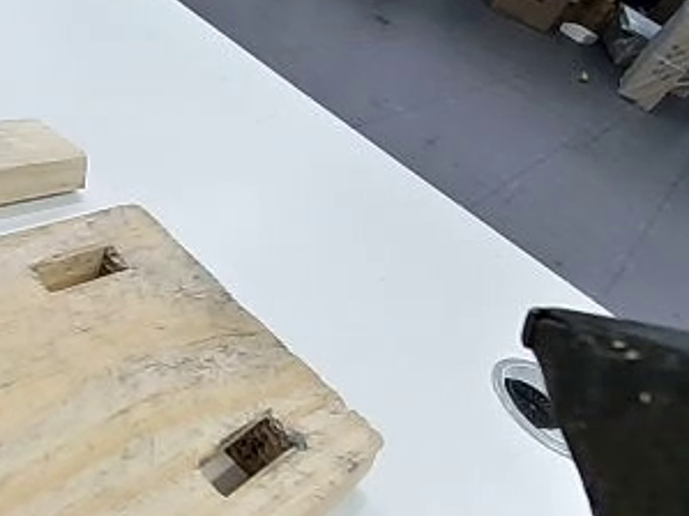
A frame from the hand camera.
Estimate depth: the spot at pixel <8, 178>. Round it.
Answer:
Close to 0.26 m.
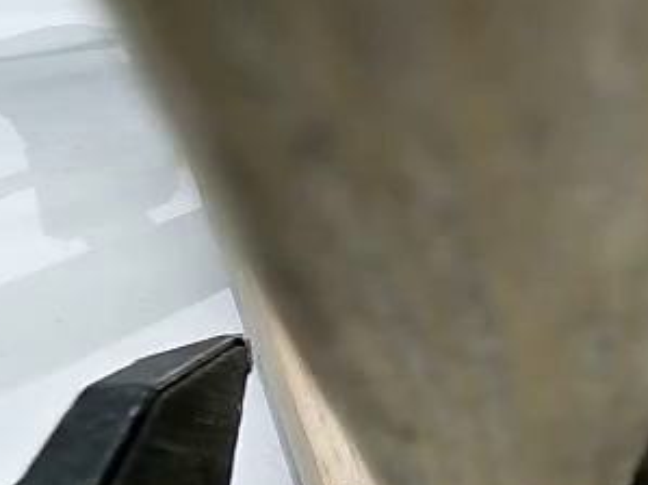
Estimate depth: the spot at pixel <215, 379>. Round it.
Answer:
Close to 0.09 m.
